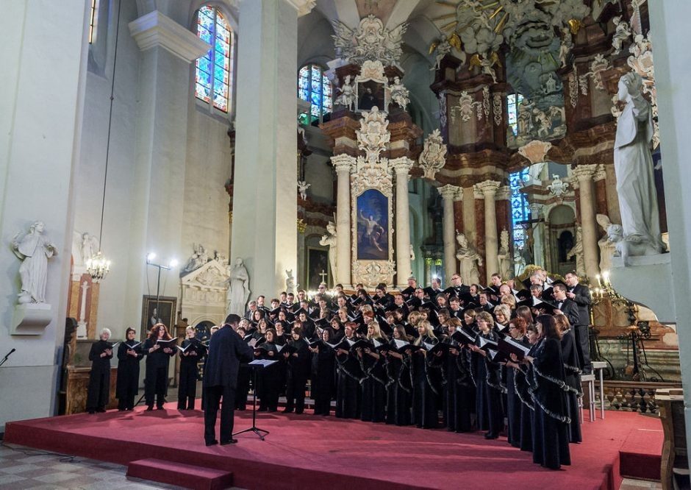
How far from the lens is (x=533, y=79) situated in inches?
953

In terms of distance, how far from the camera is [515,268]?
22984 mm

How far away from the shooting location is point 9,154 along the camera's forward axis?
8.30 meters

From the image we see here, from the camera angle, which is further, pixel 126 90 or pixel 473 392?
pixel 126 90

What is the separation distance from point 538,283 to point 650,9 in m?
4.43

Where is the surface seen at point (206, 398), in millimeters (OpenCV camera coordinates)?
(-1570, 1736, 6184)

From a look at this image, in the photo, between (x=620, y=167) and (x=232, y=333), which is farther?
(x=232, y=333)

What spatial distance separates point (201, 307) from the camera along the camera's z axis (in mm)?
16625

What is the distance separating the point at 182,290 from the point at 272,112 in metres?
5.96

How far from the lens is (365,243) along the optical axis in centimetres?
1673

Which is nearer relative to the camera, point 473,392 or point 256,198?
point 473,392

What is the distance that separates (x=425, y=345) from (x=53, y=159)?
21.5 feet

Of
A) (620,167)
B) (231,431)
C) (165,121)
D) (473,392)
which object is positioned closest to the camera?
(620,167)

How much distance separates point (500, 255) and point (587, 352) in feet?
36.3

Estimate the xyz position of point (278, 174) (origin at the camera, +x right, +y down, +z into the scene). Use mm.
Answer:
(-1666, -1777, 13672)

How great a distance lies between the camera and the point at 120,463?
6129 mm

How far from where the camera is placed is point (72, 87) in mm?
9188

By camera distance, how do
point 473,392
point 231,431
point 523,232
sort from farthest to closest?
point 523,232, point 473,392, point 231,431

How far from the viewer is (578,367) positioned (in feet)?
18.5

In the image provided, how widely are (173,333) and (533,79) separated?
18.7 metres

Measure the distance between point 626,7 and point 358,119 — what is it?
8.70 meters

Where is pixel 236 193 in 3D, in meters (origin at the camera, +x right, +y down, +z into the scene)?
(-2.83, -1.32, 14.15)

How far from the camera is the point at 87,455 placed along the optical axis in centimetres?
639
